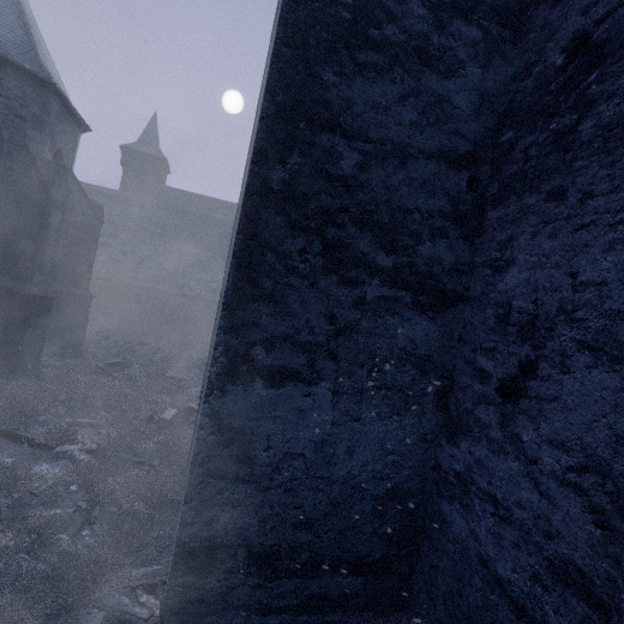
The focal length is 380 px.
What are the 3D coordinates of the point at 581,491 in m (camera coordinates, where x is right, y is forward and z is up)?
(1.74, 2.48, -1.17)

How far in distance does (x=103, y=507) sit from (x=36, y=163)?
335 inches

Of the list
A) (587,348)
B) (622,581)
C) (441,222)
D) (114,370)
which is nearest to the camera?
(622,581)

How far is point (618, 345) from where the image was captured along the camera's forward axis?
2.45 m

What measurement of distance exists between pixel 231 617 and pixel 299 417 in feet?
6.35

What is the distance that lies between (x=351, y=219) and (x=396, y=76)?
147cm

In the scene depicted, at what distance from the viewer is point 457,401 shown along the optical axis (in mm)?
3852

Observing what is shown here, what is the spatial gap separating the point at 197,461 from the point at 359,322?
1.96 m

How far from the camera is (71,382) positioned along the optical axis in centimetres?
991

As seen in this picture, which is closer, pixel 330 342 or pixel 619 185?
pixel 619 185

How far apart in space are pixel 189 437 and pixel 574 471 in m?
6.36

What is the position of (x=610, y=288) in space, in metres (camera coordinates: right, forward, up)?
(1.99, 2.58, 0.15)

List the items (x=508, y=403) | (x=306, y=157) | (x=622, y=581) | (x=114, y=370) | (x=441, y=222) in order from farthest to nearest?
(x=114, y=370), (x=441, y=222), (x=306, y=157), (x=508, y=403), (x=622, y=581)

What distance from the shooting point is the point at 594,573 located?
2297 millimetres

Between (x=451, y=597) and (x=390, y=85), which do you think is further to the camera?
(x=390, y=85)

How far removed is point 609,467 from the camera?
235 centimetres

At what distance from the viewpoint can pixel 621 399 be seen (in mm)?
2368

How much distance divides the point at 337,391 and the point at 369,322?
74 centimetres

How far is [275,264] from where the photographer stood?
3.53 meters

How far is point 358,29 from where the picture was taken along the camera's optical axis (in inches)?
145

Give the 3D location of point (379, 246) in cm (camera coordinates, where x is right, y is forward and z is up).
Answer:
(66, 378, 63)

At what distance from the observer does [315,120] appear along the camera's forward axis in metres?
3.60

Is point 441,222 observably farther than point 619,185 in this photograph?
Yes
